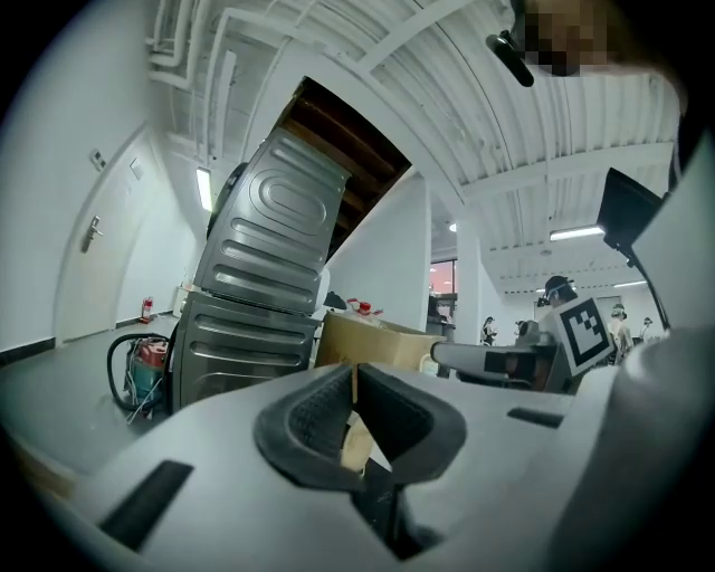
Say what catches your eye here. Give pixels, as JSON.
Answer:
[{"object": "packet", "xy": [358, 444]}]

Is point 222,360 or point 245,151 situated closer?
point 222,360

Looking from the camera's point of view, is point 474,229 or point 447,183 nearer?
point 447,183

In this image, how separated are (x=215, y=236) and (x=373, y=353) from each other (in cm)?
76.0

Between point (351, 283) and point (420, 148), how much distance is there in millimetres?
1516

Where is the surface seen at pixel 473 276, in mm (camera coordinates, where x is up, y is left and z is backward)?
(90, -1366, -1746)

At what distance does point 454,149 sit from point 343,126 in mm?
1117

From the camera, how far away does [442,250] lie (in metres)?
4.105

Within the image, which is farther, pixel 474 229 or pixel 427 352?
pixel 474 229

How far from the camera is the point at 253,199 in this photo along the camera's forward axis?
552 millimetres

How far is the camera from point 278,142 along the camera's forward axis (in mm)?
603

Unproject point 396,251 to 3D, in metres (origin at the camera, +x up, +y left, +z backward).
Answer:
(0.303, -0.373, -1.544)

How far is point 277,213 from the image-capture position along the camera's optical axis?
2.019 ft

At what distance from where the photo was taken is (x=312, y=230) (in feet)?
2.345

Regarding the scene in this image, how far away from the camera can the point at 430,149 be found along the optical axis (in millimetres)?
1186

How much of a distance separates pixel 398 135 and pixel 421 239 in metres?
0.910

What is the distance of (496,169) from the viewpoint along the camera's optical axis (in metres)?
1.346

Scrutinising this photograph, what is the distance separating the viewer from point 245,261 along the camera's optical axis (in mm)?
537
